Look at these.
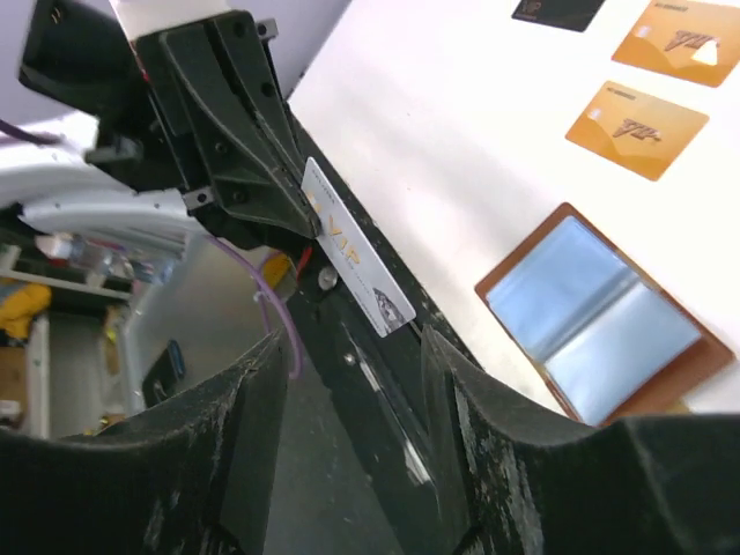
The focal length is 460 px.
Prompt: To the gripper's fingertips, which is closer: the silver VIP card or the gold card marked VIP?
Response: the silver VIP card

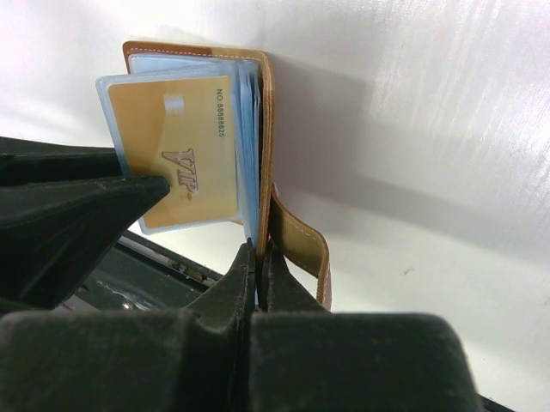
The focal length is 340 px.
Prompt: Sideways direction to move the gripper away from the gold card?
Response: right

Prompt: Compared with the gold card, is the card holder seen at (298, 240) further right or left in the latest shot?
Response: right

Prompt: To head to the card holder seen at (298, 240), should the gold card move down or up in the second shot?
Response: down

